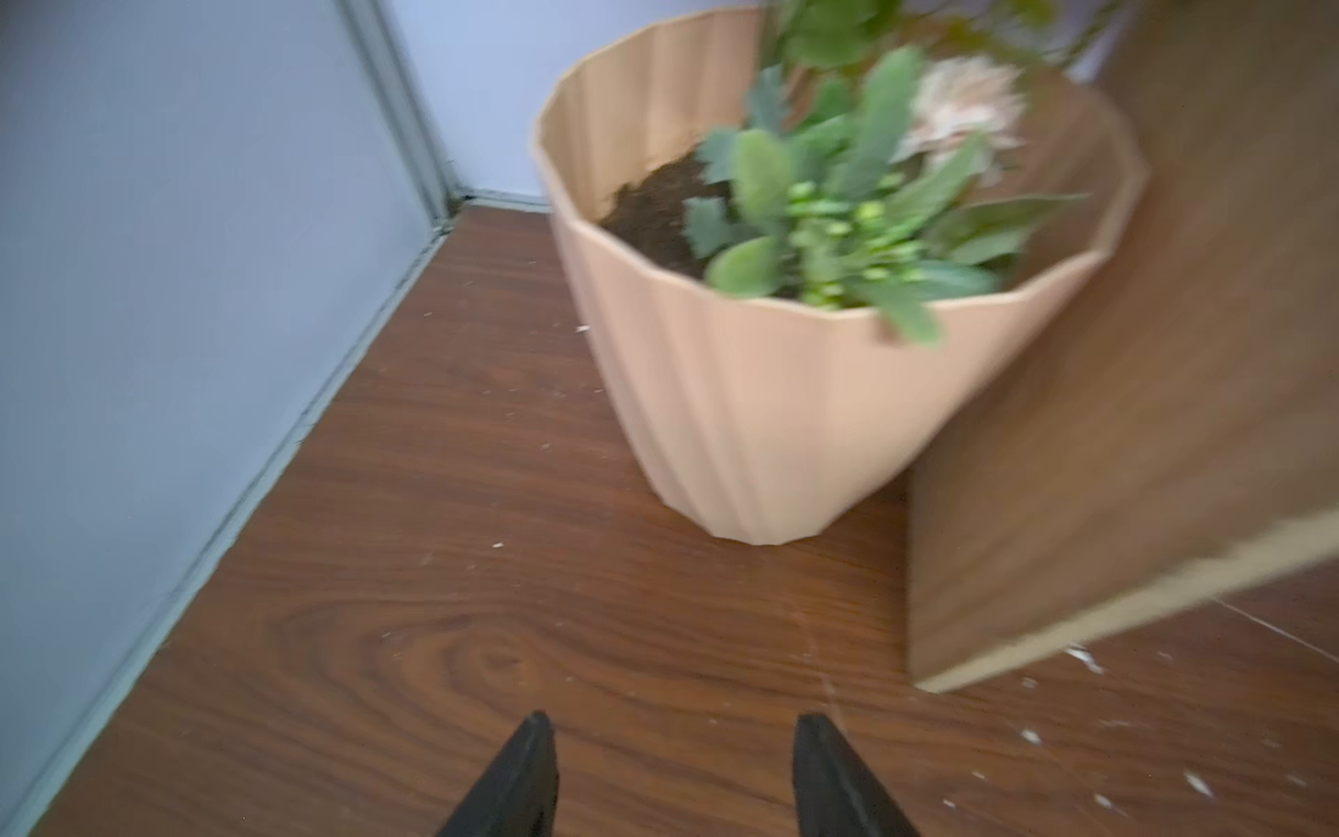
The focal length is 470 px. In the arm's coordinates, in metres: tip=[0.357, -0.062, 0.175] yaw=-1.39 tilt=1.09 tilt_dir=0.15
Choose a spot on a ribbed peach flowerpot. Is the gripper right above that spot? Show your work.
Ribbed peach flowerpot: at (762, 406)
Going straight down, the gripper lands at: (656, 775)
Error right in the picture ≈ 0.031 m
Error up in the picture ≈ 0.089 m
Picture right, in the arm's axes = (cos(yaw), sin(yaw)) = (cos(-1.39), sin(-1.39)) = (0.180, -0.984)
Picture up, in the arm's axes = (-sin(yaw), cos(yaw)) = (0.984, 0.180)
Move = error right × picture right + error up × picture up = 0.031 × (0.180, -0.984) + 0.089 × (0.984, 0.180) = (0.093, -0.014) m
New position = tip + move = (0.357, -0.062) + (0.093, -0.014) = (0.450, -0.076) m
Distance to move = √(0.093² + (-0.014)²) = 0.094 m
Lined up (within 0.02 m)? 0.094 ≥ 0.02, so no
